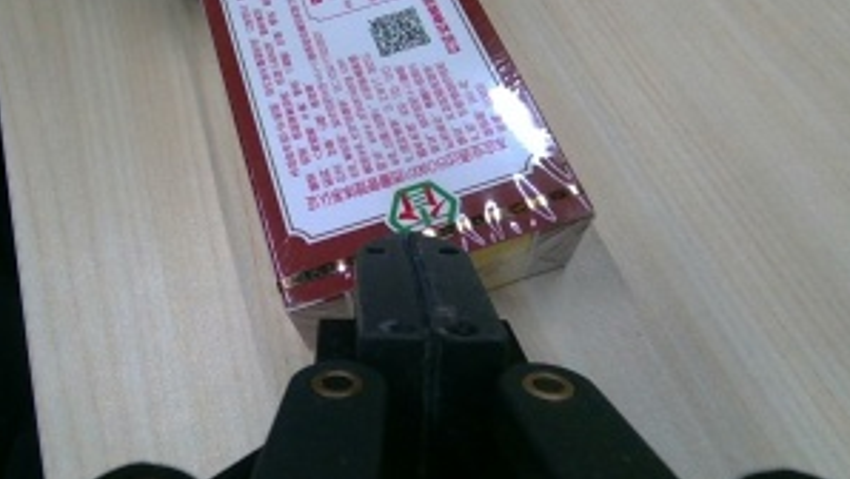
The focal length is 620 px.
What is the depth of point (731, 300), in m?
0.126
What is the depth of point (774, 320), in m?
0.123
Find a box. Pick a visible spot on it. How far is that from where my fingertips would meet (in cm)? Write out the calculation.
Where the fingertips would meet: pixel (393, 272), depth ~ 11.2 cm
Box: pixel (369, 81), depth ~ 12.9 cm
Forward = object depth - fingertip depth = 12.9 - 11.2 = 1.7 cm
Right of the fingertips ~ -0.4 cm
Down from the fingertips ~ -3.9 cm
Distance = sqrt(forward**2 + right**2 + down**2) = sqrt(1.7**2 + (-0.4)**2 + (-3.9)**2) = 4.3 cm
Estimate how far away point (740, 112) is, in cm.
14.4
